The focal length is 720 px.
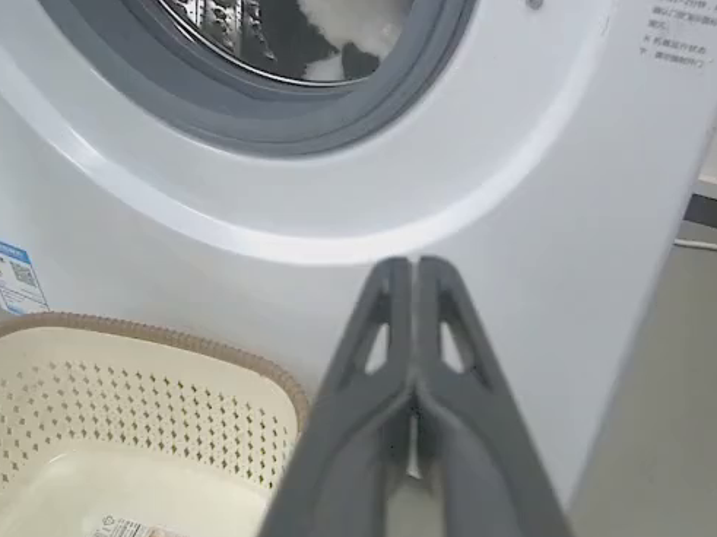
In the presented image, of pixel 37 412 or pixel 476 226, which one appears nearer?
pixel 476 226

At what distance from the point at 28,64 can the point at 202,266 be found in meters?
0.203

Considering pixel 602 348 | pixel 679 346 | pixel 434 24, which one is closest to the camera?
pixel 434 24

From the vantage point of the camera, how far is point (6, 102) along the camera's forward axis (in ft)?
1.850

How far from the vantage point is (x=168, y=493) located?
25.75 inches

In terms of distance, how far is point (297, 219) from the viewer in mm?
524

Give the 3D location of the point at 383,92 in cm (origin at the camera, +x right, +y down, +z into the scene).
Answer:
(1.5, -10.6, 42.6)

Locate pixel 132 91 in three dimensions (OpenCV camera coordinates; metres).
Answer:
(-0.166, -0.130, 0.528)

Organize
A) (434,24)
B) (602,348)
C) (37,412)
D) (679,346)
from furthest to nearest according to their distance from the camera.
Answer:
(679,346) → (37,412) → (602,348) → (434,24)

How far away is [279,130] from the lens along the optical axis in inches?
19.00

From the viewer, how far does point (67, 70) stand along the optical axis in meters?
0.541

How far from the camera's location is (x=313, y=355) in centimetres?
58.6

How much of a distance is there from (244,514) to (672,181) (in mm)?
464

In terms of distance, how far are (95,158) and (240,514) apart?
1.075ft

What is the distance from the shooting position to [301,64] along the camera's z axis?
2.161 ft

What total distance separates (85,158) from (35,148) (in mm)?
45

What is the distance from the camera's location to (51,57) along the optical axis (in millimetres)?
538

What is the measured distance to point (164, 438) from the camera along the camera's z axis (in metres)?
0.665

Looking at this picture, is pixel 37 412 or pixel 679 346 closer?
pixel 37 412

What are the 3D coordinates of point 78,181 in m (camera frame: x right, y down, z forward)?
(-0.225, -0.070, 0.583)

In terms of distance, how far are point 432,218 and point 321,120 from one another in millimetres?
96

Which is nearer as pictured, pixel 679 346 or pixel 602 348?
pixel 602 348

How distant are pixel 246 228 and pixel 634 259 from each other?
0.289m
